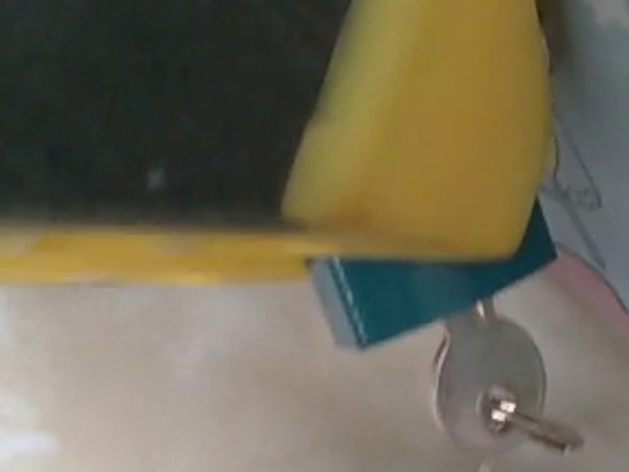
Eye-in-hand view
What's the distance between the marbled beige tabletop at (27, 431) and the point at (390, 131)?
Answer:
Approximately 11.4 cm.
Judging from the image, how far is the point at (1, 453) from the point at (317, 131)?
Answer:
approx 11.7 cm
